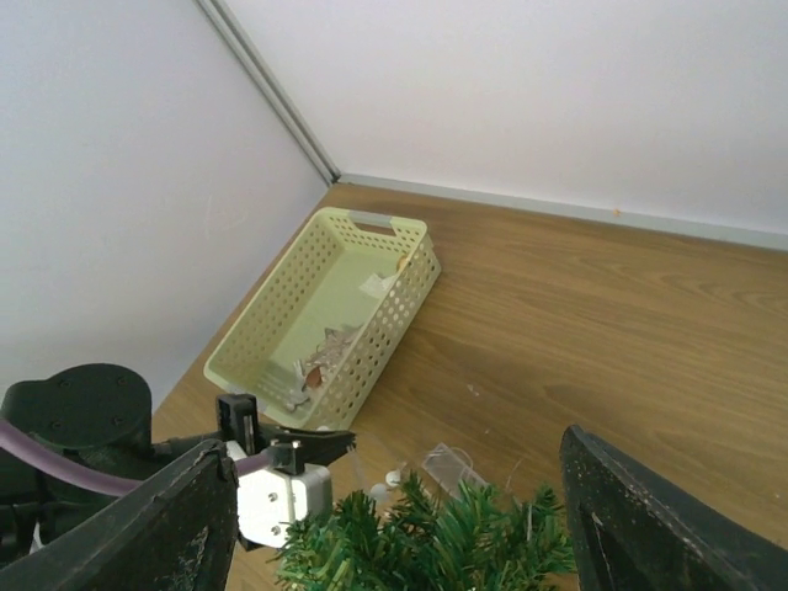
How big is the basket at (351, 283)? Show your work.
Physical span ≈ 29.6 cm
Edge pixels: (265, 413), (387, 215)
Span in the image = √((387 - 265)² + (413 - 215)²) = 233 px
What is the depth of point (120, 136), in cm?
67.3
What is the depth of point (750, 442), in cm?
40.3
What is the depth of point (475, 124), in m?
0.62
